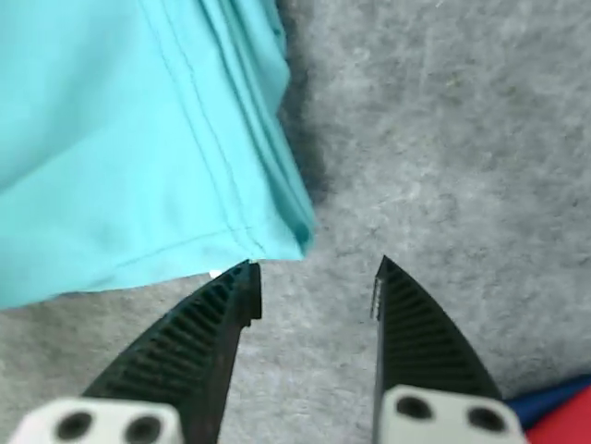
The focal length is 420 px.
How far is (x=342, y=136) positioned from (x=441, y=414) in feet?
0.328

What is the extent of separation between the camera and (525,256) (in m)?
0.171

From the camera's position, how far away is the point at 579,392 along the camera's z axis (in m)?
0.197

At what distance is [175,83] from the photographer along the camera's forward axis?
14.1 cm

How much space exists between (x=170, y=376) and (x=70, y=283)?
0.410 feet

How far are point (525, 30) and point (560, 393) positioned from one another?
167 millimetres

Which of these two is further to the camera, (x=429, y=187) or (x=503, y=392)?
(x=503, y=392)

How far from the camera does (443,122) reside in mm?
146

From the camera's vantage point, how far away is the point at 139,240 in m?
0.176

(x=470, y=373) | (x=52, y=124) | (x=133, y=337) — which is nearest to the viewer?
(x=470, y=373)

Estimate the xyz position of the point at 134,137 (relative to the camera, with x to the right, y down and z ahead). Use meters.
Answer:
(-0.058, -0.029, 0.155)

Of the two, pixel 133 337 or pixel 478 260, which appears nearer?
pixel 478 260

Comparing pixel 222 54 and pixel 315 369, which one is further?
pixel 315 369

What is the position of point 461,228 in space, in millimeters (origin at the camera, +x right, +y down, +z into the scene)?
(67, 5, 166)

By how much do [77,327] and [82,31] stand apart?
0.452 feet

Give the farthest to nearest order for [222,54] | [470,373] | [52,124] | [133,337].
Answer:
[133,337] → [52,124] → [222,54] → [470,373]

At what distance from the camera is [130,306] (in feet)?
0.642

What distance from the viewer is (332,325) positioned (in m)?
0.195

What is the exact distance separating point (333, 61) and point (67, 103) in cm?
9.4

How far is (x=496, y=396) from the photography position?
0.261ft

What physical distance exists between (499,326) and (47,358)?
222 mm

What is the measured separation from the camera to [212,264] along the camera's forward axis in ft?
0.582

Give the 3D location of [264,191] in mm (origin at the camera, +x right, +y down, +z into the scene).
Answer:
(-9, -9, 144)
